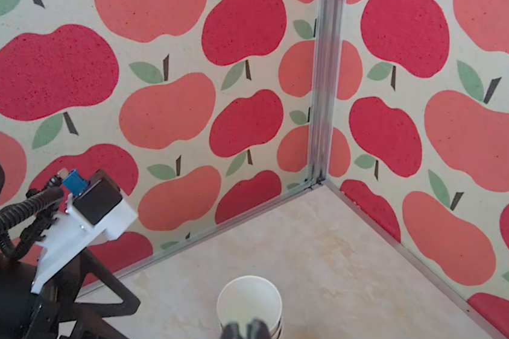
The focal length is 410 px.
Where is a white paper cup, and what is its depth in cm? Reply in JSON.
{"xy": [251, 299], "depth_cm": 56.2}
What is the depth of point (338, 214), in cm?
91.0
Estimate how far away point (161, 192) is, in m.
0.83
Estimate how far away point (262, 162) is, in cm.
94.0
